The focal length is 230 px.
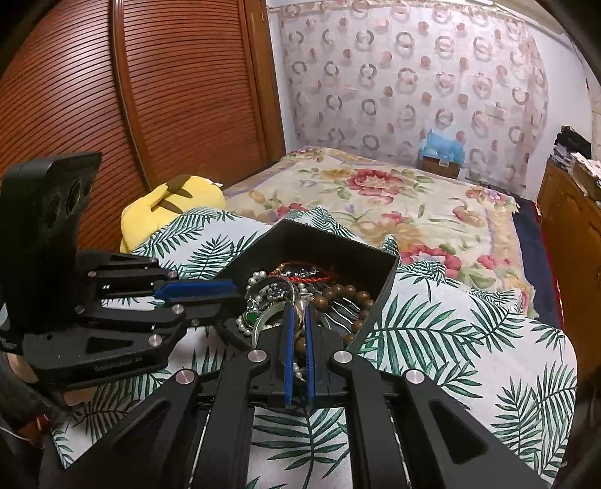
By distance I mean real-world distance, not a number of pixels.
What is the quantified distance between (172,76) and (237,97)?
0.405m

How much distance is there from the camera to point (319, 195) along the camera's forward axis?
97.3cm

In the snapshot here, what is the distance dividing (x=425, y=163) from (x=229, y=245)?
1.668 metres

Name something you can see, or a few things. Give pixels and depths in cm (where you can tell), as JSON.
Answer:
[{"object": "wooden sliding door", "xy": [150, 94], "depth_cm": 59.1}, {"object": "black open box", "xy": [338, 248], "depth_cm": 21.6}, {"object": "wooden bead bracelet", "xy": [346, 292]}, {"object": "gold ring earring", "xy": [299, 307]}, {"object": "yellow plush", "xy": [173, 203], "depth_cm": 62.9}]

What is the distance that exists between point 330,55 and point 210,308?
2.156m

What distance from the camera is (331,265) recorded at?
233 mm

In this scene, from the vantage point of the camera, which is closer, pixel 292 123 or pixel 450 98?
pixel 450 98

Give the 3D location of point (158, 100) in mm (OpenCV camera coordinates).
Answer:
(-552, -598, 633)

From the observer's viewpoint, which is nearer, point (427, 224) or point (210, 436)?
point (210, 436)

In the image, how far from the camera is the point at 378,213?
823 mm

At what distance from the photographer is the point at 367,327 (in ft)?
0.558

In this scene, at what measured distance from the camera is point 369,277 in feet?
0.684

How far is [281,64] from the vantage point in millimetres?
1634

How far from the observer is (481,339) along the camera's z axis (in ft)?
0.523

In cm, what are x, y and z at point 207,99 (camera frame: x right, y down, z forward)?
(-42.1, -70.3, 82.7)

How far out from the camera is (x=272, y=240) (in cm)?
24.0

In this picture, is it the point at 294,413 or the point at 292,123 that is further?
the point at 292,123

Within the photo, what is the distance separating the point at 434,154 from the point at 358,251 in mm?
1766
